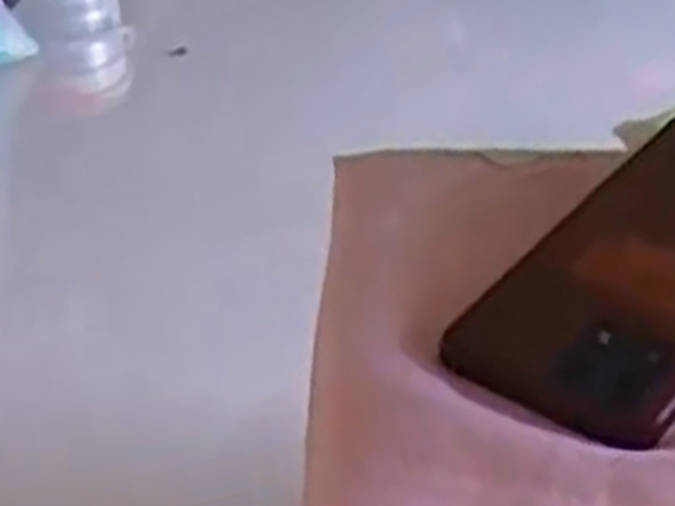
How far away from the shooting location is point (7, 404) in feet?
4.347

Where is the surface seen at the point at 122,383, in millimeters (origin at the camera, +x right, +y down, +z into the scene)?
(-231, 140, 1334)

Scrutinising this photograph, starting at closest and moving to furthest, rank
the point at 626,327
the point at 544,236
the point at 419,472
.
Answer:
the point at 419,472 < the point at 626,327 < the point at 544,236

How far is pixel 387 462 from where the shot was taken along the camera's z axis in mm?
350

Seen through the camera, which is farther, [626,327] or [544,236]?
[544,236]

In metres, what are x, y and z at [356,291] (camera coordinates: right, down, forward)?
(0.006, 0.013, 0.413)

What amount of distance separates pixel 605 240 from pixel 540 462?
10.2 centimetres

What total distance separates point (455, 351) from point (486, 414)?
3.0 centimetres

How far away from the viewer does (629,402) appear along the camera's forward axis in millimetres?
364

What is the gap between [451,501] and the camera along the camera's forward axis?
336 millimetres

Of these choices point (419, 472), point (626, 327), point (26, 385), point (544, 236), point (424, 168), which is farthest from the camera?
point (26, 385)

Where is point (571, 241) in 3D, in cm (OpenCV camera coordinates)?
(7.9, -0.4, 42.7)

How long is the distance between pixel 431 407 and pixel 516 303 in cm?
5.4

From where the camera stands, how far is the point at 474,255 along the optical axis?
422 mm

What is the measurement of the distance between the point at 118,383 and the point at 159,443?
0.283ft

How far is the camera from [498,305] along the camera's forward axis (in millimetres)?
403

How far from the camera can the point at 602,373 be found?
37.6 centimetres

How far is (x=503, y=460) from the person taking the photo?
0.352 m

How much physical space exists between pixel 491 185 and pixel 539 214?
1.17 inches

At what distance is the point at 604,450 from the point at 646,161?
141 millimetres

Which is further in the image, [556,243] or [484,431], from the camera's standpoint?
[556,243]

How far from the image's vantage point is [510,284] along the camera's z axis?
1.341 ft

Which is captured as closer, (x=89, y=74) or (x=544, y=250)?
(x=544, y=250)
